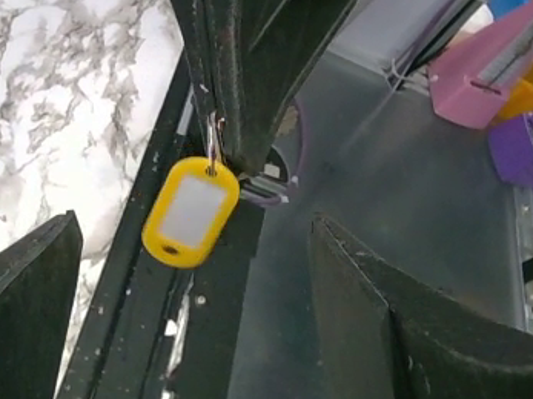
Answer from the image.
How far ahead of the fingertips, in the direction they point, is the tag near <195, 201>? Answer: About 2.7 centimetres.
